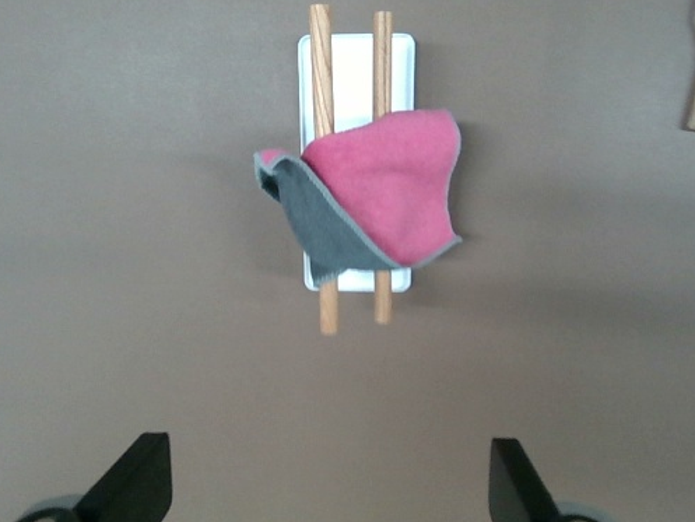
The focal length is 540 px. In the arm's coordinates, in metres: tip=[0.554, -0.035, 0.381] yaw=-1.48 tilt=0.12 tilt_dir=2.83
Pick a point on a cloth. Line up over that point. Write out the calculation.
Cloth: at (390, 186)
Going straight down, the gripper lands at: (374, 247)
Error right in the image ≈ 0.017 m
Error up in the image ≈ 0.067 m
Image right, in the arm's axes = (cos(yaw), sin(yaw)) = (cos(-1.48), sin(-1.48)) = (0.091, -0.996)
Image up, in the arm's axes = (-sin(yaw), cos(yaw)) = (0.996, 0.091)
Move = error right · image right + error up · image up = 0.017 · (0.091, -0.996) + 0.067 · (0.996, 0.091) = (0.068, -0.011) m
New position = tip + move = (0.554, -0.035) + (0.068, -0.011) = (0.622, -0.046) m
Distance to move = √(0.068² + (-0.011)²) = 0.069 m
Lined up before the move (within 0.02 m)? 0.069 ≥ 0.02, so no
